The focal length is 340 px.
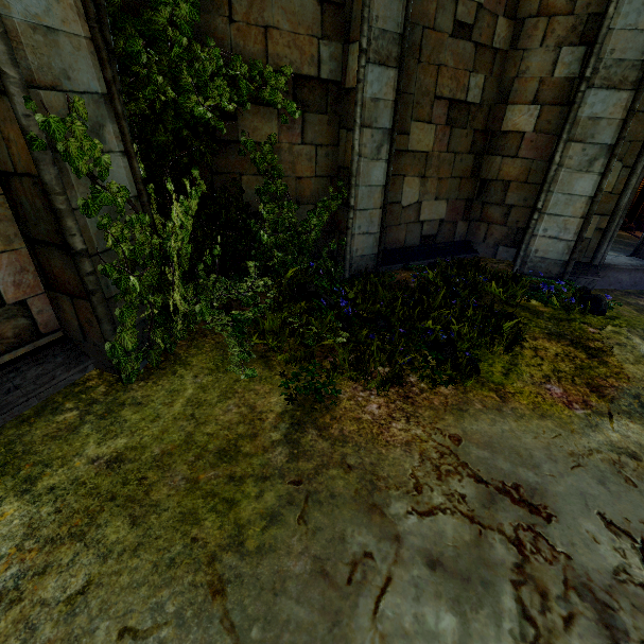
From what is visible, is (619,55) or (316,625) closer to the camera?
(316,625)

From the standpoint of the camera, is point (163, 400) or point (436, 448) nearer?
point (436, 448)

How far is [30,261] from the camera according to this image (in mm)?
3147

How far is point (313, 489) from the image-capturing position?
8.17 ft

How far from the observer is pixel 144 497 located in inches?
95.4

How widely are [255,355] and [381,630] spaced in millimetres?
2543

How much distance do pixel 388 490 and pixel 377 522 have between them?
0.27 metres

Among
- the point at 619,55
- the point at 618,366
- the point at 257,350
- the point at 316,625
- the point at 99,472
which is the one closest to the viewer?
the point at 316,625

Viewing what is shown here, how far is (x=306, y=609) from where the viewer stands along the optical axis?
188 cm

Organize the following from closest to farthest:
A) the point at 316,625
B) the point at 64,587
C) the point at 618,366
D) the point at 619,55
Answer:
1. the point at 316,625
2. the point at 64,587
3. the point at 618,366
4. the point at 619,55

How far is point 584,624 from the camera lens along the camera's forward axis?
191 cm

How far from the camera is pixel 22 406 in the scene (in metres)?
3.08

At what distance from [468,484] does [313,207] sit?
14.8ft

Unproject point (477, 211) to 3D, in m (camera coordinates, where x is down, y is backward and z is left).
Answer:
(-2.42, -7.38, -3.42)

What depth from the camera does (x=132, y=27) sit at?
3645 millimetres

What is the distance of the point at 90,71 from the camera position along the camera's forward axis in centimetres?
279

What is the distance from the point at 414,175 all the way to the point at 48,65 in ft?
17.8

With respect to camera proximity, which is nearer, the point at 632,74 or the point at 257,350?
the point at 257,350

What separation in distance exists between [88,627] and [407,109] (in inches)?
277

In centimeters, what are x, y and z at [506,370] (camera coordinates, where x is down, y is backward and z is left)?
(56, -392, -215)

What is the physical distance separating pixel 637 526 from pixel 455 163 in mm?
6301

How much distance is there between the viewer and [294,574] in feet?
6.63

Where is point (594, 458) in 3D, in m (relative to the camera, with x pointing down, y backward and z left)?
(1.18, -2.92, -2.36)
